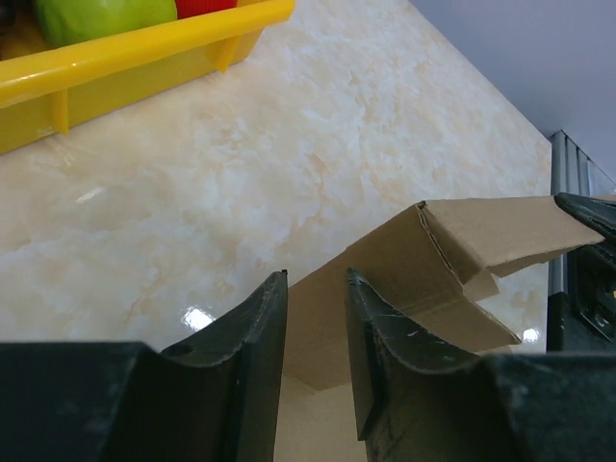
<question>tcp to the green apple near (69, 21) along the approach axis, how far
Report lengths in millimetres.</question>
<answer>The green apple near (69, 21): 116 mm.</answer>
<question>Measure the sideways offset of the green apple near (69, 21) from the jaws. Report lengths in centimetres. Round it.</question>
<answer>About 12 cm left.</answer>
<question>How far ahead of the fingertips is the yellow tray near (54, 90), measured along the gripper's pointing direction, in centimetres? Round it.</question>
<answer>7 cm in the pointing direction.</answer>
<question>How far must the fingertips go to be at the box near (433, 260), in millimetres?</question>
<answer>47 mm.</answer>
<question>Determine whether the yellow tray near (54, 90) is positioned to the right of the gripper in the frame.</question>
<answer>No</answer>
